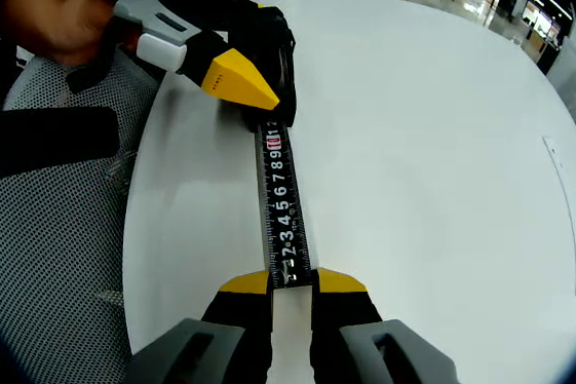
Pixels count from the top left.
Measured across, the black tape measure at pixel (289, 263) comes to 22 mm.
